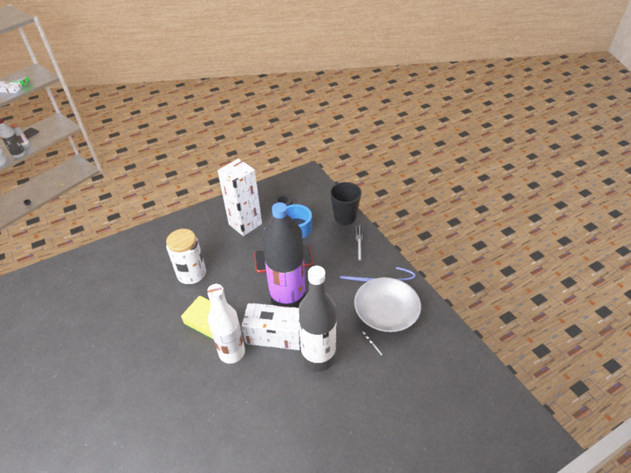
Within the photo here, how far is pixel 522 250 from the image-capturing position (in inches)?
97.72

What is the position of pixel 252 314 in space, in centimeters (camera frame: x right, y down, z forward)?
(-14.1, 17.7, 110.4)

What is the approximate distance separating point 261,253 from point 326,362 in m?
0.382

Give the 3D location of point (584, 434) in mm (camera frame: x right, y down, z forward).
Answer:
(1013, 746, 1842)

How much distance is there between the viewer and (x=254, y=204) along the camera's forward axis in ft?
4.389

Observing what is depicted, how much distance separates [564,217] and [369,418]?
209.6cm

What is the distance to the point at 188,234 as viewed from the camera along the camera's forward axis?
1197 millimetres

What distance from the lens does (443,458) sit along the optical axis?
0.955m

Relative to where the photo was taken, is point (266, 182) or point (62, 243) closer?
point (266, 182)

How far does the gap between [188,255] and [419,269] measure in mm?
1476

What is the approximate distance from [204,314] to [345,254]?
40.7 centimetres

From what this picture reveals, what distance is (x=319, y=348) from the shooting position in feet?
3.332

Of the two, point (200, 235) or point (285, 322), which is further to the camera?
point (200, 235)

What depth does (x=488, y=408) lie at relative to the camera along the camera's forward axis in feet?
3.352

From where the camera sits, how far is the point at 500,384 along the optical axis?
105.9cm

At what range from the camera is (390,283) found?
1224 mm

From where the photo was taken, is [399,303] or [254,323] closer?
[254,323]
